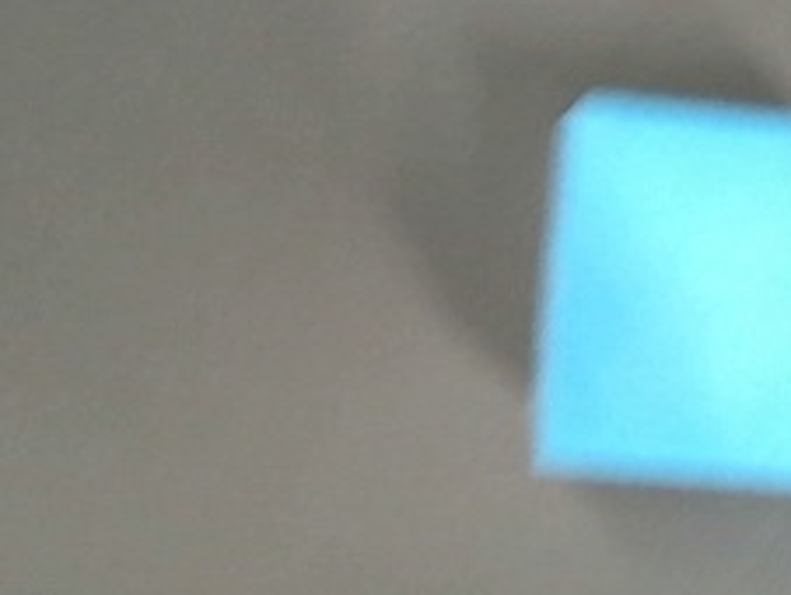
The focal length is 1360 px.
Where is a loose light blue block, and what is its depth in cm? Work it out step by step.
Location: (729, 292)
Opposite edges: (711, 486), (744, 106)
Apparent size = √((744 - 711)² + (486 - 106)²) = 381 px
True size ≈ 6.4 cm
Distance = focal length × true size / apparent size = 1360 × 6.4 / 381 = 22.8 cm
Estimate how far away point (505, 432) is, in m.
0.28
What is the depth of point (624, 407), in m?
0.23
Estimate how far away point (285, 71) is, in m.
0.28
